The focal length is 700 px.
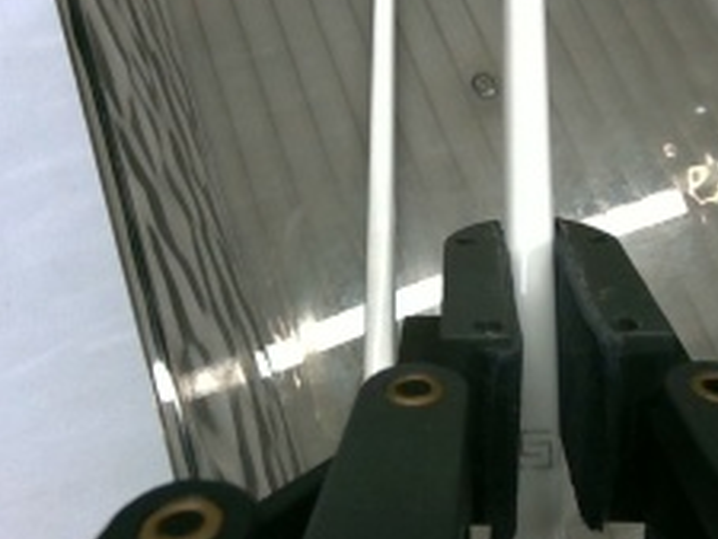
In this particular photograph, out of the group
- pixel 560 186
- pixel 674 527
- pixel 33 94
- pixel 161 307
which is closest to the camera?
pixel 674 527

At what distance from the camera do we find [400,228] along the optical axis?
0.175 metres

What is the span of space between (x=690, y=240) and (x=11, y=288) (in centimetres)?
16.7

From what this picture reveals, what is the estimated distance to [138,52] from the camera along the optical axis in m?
0.147

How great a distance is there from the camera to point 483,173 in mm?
176

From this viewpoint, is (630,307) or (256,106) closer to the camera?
(630,307)

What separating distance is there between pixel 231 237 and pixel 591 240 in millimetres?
106

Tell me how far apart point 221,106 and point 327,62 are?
0.100 feet

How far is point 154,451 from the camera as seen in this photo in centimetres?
16.7

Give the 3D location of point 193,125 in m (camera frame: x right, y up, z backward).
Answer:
(-0.041, 0.037, -0.182)

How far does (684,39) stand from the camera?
18.1cm

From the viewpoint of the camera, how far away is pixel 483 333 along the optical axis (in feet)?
0.251

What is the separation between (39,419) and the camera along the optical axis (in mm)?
171

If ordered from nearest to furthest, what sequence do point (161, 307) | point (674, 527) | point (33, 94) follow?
point (674, 527) < point (161, 307) < point (33, 94)

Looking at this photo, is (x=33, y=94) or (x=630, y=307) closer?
(x=630, y=307)

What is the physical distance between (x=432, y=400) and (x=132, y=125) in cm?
7.9

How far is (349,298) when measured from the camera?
0.559ft

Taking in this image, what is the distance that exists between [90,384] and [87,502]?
26 mm

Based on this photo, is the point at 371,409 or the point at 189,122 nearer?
the point at 371,409

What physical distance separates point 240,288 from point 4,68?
0.092 metres

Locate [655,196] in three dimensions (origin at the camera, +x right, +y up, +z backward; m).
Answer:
(0.077, 0.019, -0.170)

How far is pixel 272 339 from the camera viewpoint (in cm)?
17.0

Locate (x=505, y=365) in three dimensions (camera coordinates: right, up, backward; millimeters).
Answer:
(16, -10, -75)
